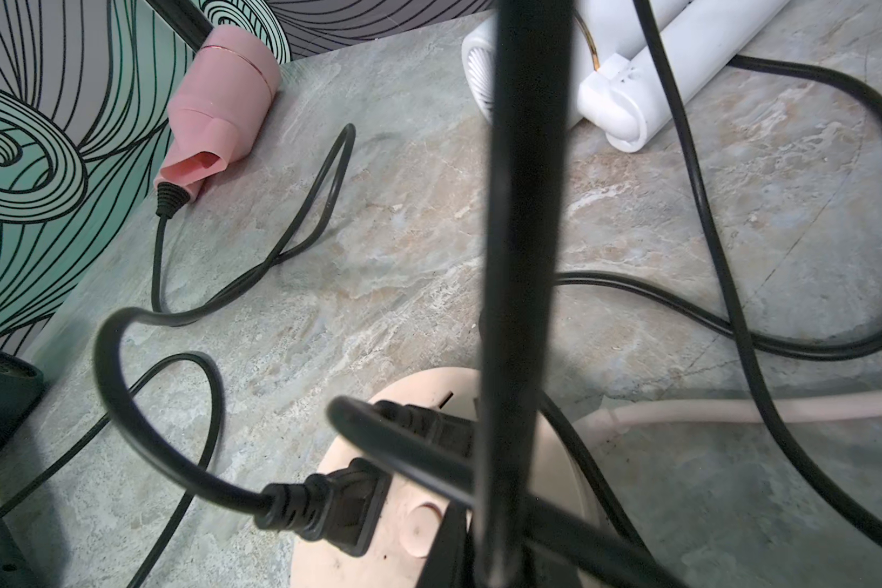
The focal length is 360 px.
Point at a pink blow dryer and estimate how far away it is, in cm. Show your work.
Location: (223, 107)
Endpoints: (181, 187), (252, 34)
Apparent span = √((252 − 181)² + (187 − 34)²) = 169 px
Actual span ≈ 16.3 cm
Depth = focal length × actual span ÷ apparent span = 360 × 16.3 ÷ 169 = 34.7 cm
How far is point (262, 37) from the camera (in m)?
0.474
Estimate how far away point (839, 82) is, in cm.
16.8
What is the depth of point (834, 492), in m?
0.109
